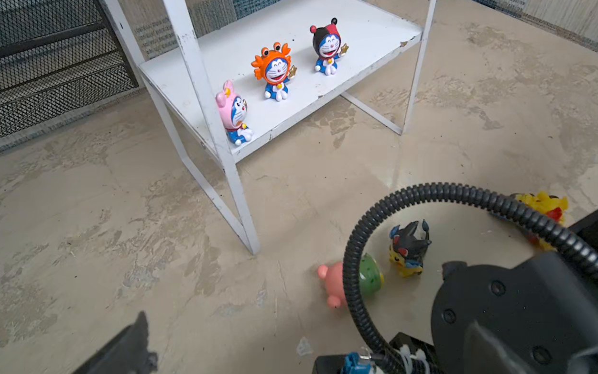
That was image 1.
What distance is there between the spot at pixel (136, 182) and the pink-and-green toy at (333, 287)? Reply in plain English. The spot at pixel (136, 182) and the pink-and-green toy at (333, 287) are 33.7 cm apart.
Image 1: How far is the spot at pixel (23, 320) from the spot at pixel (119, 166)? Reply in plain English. The real-world distance between the spot at pixel (23, 320) and the spot at pixel (119, 166) is approximately 21.9 cm.
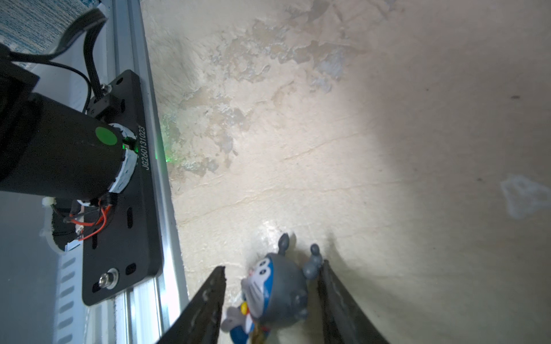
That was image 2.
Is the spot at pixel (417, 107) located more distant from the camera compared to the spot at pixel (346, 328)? Yes
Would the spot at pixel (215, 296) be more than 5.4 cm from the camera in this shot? Yes
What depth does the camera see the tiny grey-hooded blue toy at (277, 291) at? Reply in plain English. In camera coordinates, the tiny grey-hooded blue toy at (277, 291) has a depth of 8.0 cm.
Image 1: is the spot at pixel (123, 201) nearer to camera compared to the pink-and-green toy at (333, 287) No
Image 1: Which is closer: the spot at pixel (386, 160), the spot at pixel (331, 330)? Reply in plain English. Out of the spot at pixel (386, 160) and the spot at pixel (331, 330), closest to the camera is the spot at pixel (331, 330).
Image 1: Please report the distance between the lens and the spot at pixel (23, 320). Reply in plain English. The spot at pixel (23, 320) has a depth from the camera of 39.1 cm.
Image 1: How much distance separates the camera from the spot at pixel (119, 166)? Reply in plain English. In camera coordinates, the spot at pixel (119, 166) has a depth of 52.0 cm.
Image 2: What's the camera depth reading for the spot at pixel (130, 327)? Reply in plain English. The range from the camera to the spot at pixel (130, 327) is 13.6 cm.
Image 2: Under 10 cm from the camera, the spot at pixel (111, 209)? No
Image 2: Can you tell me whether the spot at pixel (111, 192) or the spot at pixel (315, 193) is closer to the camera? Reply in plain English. Comparing the spot at pixel (111, 192) and the spot at pixel (315, 193), the smaller distance from the camera belongs to the spot at pixel (315, 193).
